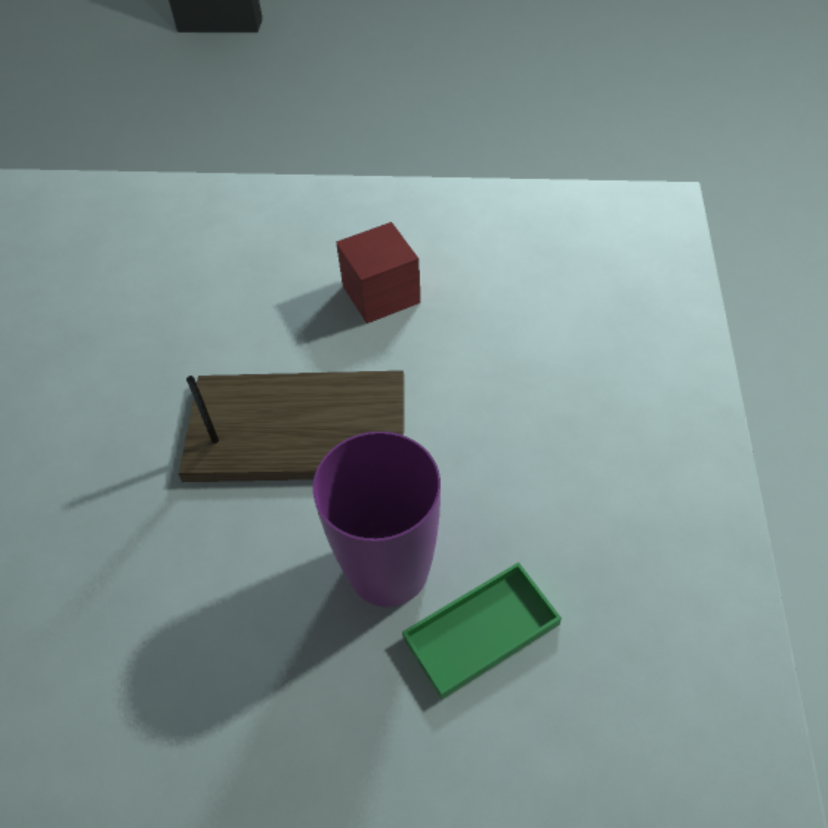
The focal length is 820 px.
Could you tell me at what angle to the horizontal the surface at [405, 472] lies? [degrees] ~87 degrees.
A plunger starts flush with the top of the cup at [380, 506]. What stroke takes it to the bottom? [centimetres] ~9.4 centimetres.
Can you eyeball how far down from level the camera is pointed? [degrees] ~53 degrees.
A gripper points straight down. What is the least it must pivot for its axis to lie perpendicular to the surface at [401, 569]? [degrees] ~86 degrees.
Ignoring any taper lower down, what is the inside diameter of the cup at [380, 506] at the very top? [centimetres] ~6.3 centimetres.
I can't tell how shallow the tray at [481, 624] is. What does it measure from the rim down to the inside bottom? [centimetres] ~0.8 centimetres.
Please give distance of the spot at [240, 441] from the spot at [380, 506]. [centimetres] ~11.6 centimetres.
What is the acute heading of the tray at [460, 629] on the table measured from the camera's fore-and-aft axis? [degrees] ~61 degrees.
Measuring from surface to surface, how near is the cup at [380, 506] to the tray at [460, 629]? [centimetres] ~1.6 centimetres.
